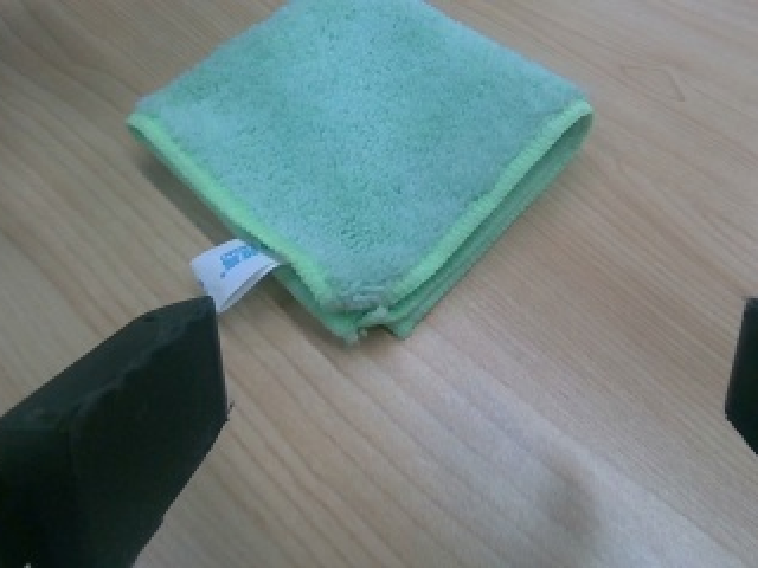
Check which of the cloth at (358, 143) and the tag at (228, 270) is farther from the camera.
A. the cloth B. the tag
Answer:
A
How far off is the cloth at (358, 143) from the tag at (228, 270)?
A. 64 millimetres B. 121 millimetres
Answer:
A
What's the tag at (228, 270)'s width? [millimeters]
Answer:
20 millimetres.
